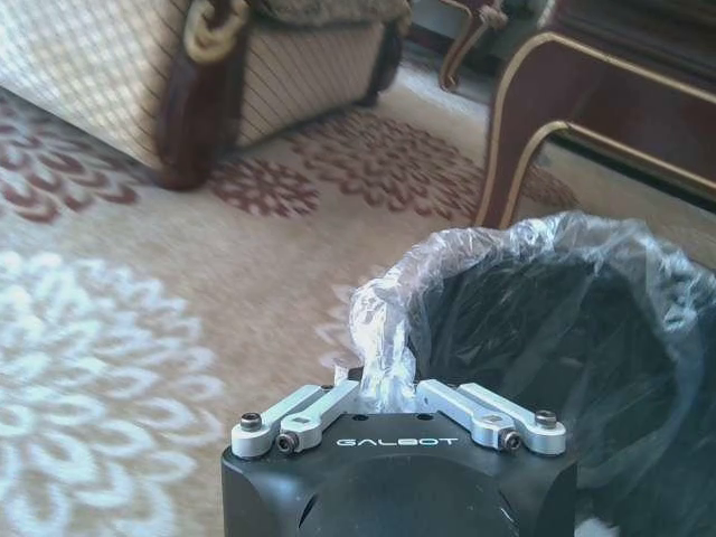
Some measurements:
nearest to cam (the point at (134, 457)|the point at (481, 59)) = the point at (134, 457)
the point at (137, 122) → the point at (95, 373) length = 37.0 centimeters
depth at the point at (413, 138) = 128.1 centimeters
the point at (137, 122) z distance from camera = 63.3 centimeters
